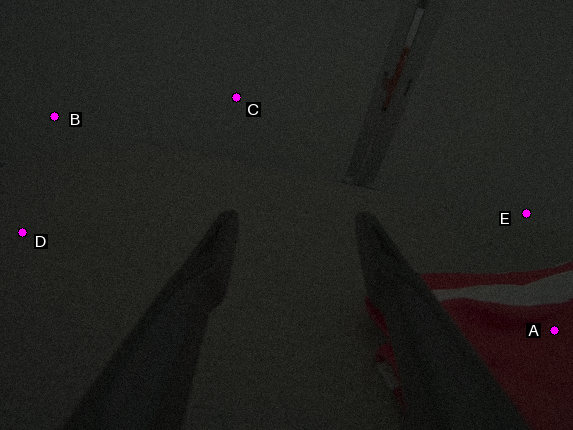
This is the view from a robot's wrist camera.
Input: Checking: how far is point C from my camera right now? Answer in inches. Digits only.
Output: 25.9
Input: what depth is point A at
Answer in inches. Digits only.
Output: 9.7
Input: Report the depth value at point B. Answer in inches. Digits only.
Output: 27.8
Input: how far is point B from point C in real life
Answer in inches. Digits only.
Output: 18.5
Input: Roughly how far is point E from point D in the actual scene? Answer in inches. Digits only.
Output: 40.5
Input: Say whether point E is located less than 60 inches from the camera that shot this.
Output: Yes.
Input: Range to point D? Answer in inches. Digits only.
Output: 9.7
